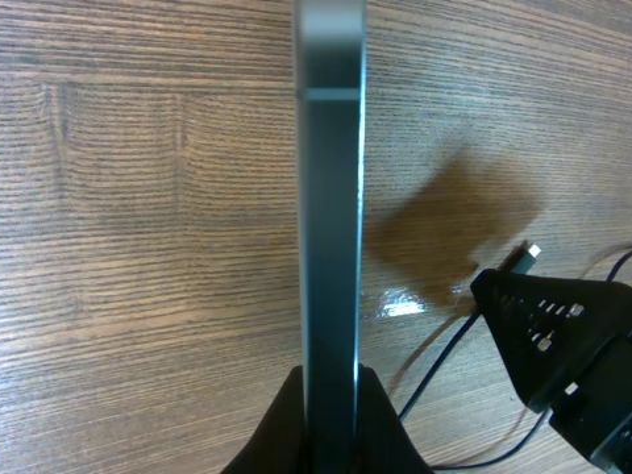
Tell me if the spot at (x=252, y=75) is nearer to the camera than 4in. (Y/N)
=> N.
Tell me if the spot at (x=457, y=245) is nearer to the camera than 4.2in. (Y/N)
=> N.
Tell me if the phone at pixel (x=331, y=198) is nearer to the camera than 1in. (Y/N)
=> N.
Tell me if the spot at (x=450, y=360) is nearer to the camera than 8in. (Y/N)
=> N.
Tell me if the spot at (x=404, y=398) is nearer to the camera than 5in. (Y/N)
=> N.
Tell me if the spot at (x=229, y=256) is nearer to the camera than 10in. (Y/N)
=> Y.
